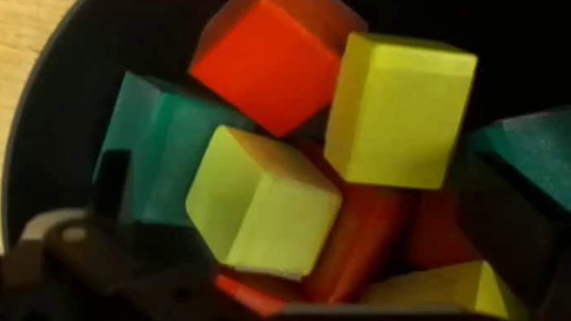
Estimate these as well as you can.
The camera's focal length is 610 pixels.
Distance of the point at (301,230) from the lens? A rough figure will do.
=> About 178 mm.
How far is the point at (454,164) from where the picture was taken? A rough figure will do.
=> Approximately 187 mm.
which of the point at (429,309) and the point at (381,85) does the camera see from farther away
=> The point at (381,85) is more distant.
What's the depth of the point at (414,149) in this frame? A rough figure will do.
=> Roughly 168 mm from the viewpoint.
Looking at this photo, what's the depth of the point at (487,165)? A rough figure will do.
=> 157 mm or so.
I'd like the distance from the camera to the point at (252,63). A rough figure will do.
=> It's about 177 mm away.
